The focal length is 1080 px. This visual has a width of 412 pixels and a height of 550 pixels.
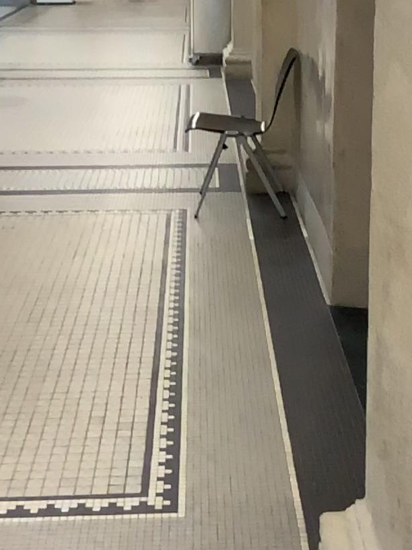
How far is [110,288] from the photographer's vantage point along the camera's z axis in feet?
14.5

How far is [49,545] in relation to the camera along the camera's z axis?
2.72 metres

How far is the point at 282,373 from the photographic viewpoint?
3.63 metres

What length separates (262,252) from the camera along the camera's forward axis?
4.76 meters

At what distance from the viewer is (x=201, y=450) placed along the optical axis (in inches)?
124

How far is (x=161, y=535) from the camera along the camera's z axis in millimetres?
2746

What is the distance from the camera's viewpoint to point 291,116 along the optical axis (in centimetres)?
476

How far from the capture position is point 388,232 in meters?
1.91
